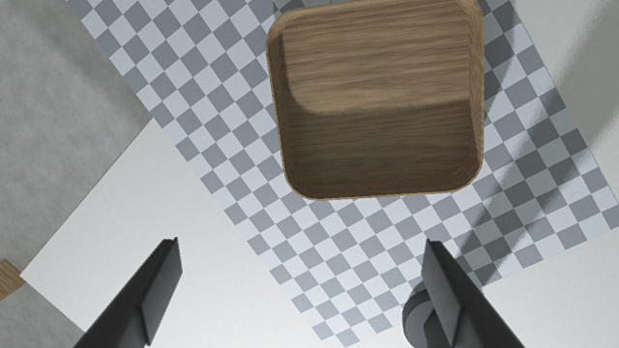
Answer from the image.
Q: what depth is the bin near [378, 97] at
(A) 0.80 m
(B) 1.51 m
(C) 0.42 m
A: (C) 0.42 m
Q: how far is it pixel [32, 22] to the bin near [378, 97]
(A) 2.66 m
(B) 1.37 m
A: (B) 1.37 m
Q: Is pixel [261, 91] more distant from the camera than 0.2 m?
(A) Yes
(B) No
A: (A) Yes
